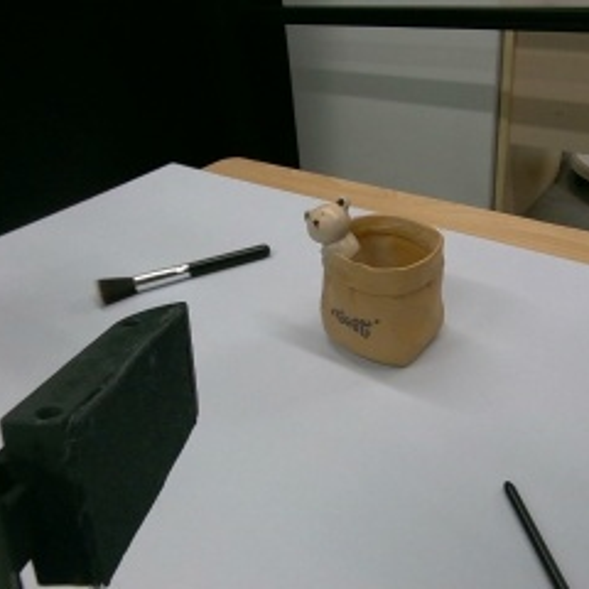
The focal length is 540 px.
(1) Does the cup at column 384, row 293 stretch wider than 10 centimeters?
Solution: No
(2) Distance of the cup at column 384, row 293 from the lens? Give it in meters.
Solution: 0.318 meters.
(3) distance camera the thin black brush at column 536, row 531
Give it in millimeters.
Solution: The thin black brush at column 536, row 531 sits about 248 millimeters away.
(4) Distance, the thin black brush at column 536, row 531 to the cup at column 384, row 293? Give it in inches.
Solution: Around 5.8 inches, point to point.
